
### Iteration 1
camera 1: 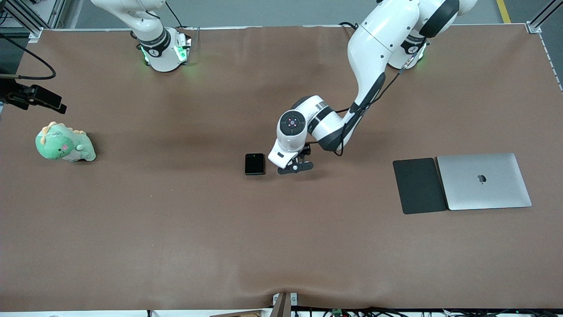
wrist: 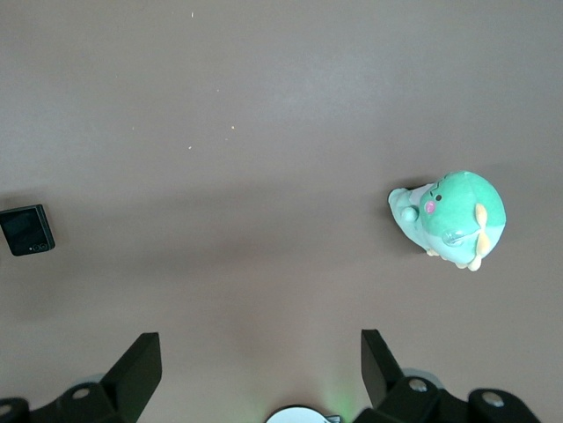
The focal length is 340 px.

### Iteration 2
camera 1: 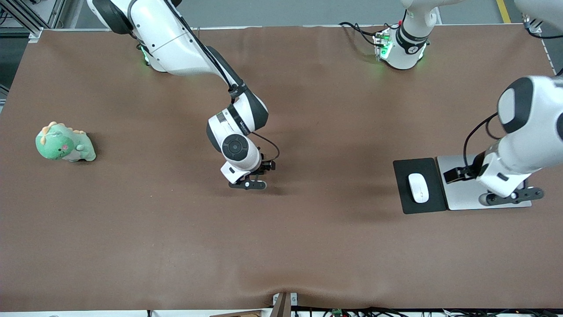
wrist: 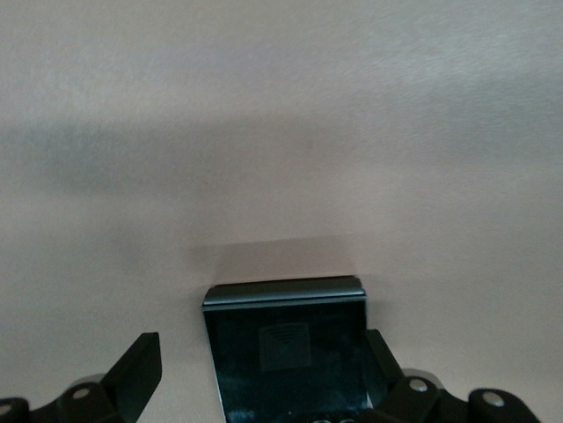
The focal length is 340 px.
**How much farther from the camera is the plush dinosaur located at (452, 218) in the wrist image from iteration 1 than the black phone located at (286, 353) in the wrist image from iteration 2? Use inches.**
11.0

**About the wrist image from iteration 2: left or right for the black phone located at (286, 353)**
right

